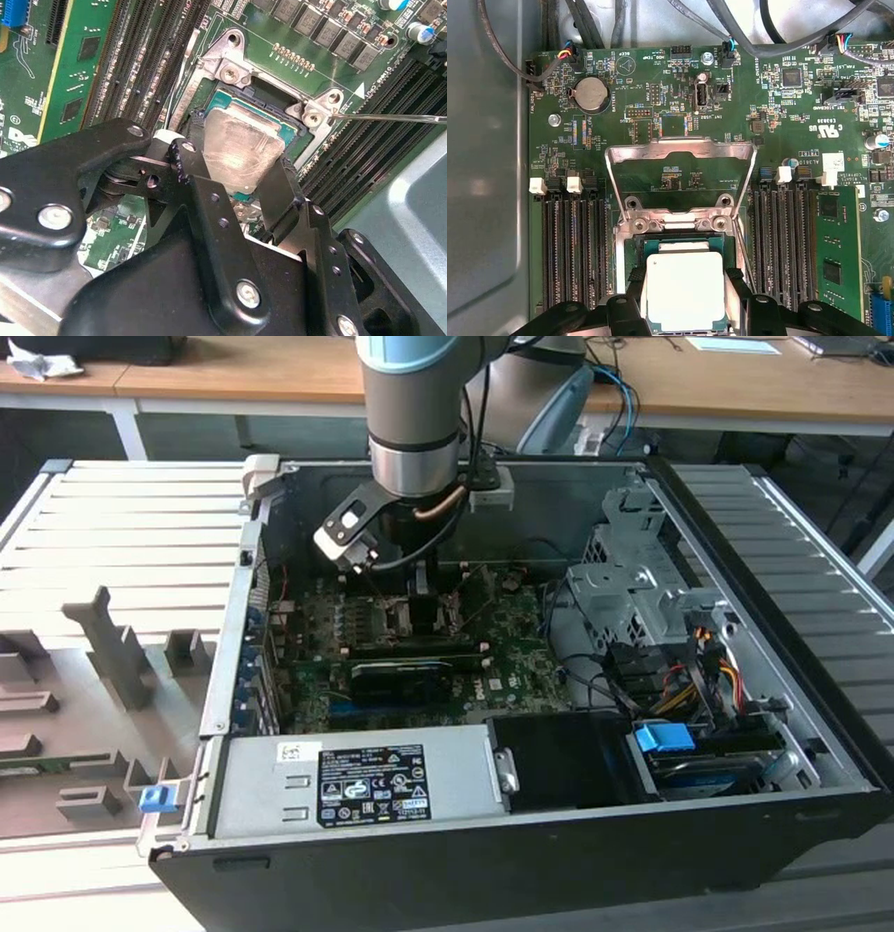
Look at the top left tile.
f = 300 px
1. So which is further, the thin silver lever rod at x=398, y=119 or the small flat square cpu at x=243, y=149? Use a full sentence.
Between the thin silver lever rod at x=398, y=119 and the small flat square cpu at x=243, y=149, the greater distance from the camera belongs to the small flat square cpu.
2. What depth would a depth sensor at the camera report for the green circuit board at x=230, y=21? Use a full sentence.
The depth of the green circuit board at x=230, y=21 is 12.5 cm.
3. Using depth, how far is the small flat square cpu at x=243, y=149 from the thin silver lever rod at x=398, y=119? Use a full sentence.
A straight line from the small flat square cpu at x=243, y=149 to the thin silver lever rod at x=398, y=119 would be 6.6 cm long.
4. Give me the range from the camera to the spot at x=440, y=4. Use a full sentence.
Looking through the camera, the spot at x=440, y=4 is about 12.1 cm away.
